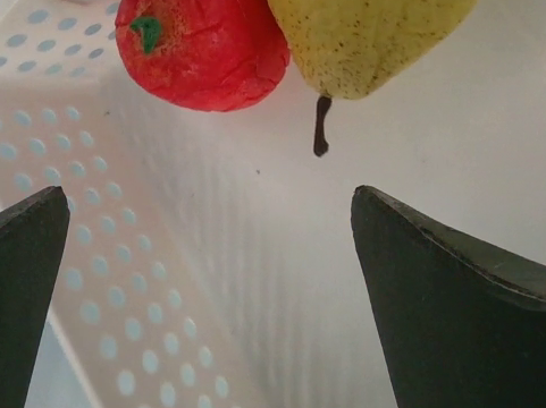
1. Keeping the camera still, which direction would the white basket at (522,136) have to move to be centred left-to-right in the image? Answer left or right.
left
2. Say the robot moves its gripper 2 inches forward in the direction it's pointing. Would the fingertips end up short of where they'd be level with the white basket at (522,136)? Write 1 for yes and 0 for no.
0
